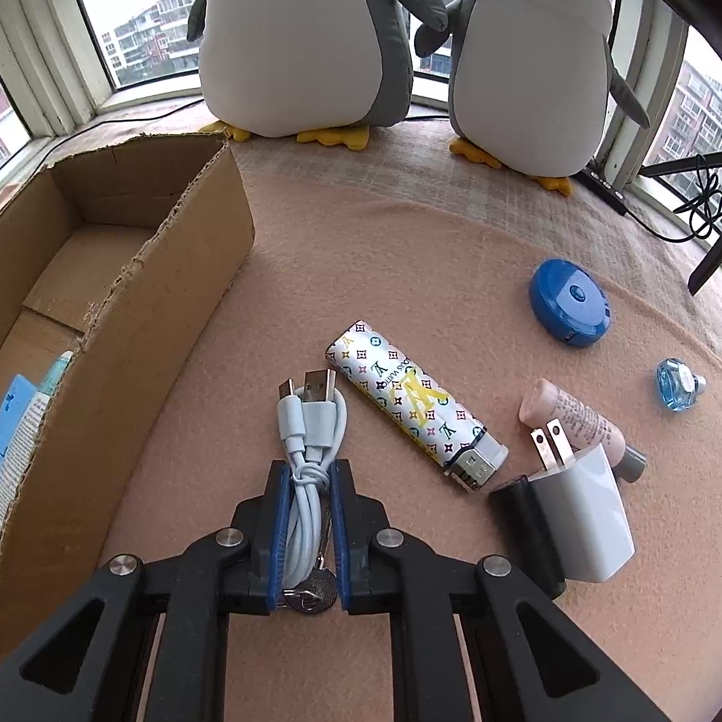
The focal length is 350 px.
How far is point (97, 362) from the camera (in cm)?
8.9
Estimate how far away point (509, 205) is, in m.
0.183
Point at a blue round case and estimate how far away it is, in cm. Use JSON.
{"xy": [570, 311], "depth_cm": 13.3}
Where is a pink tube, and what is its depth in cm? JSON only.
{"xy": [576, 421], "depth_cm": 10.7}
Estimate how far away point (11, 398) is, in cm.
14.1
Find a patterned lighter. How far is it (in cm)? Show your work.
Pixel: (412, 404)
Edges: (396, 425), (437, 382)
Apparent size = √((437 - 396)² + (425 - 382)²) = 59 px
True size ≈ 2.3 cm
Distance = focal length × true size / apparent size = 350 × 2.3 / 59 = 13.6 cm
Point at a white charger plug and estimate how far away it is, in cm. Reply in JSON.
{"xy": [584, 511], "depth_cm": 8.2}
